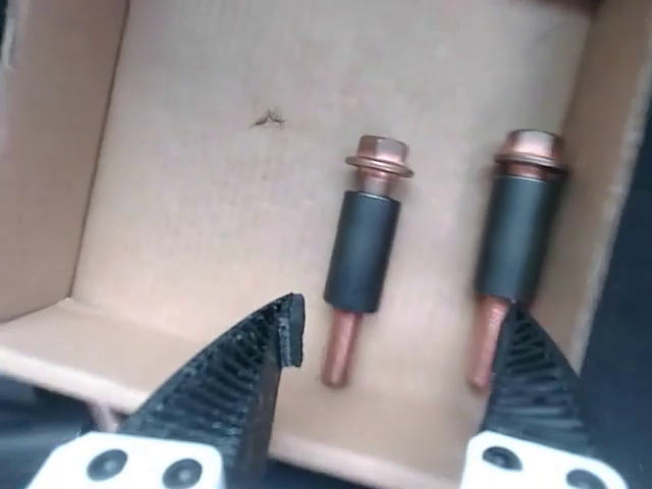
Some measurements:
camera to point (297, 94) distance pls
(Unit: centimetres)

I'd say 17.7 cm.

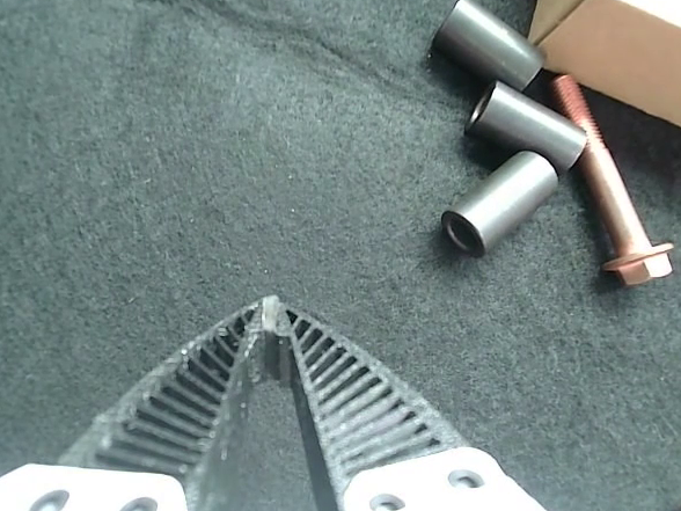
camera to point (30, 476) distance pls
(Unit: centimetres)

I'd say 7.5 cm.

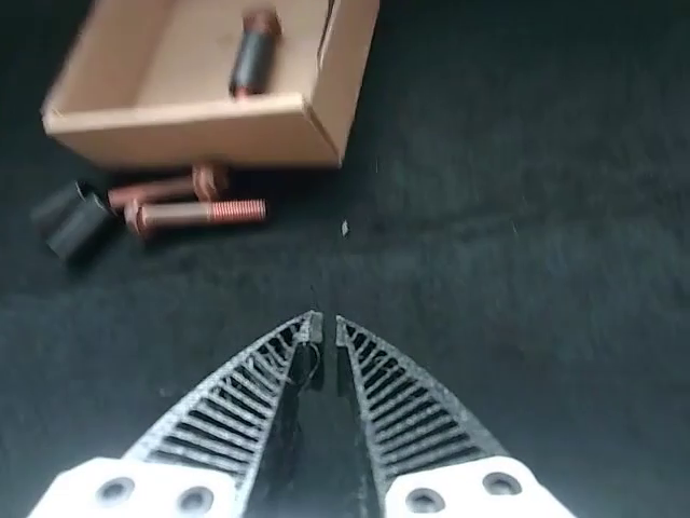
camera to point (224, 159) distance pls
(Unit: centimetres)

I'd say 25.0 cm.

